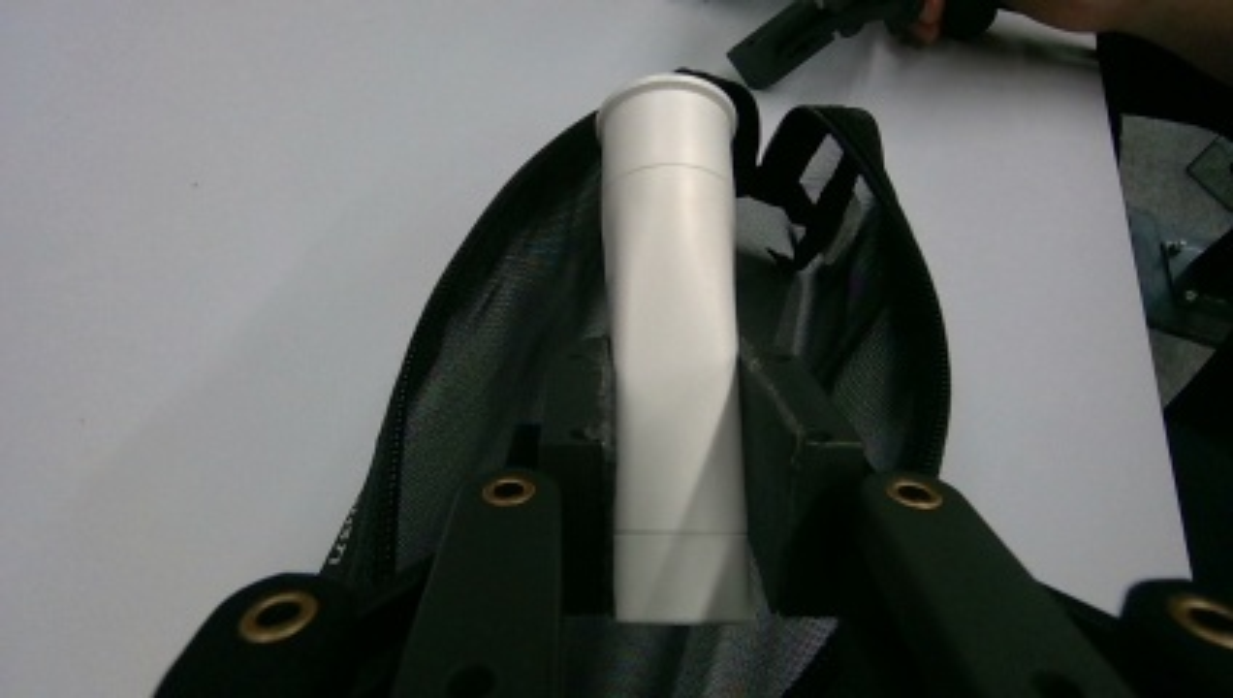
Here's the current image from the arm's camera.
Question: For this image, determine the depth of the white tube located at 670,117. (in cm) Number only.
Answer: 12.3

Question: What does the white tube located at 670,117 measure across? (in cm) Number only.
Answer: 2.0

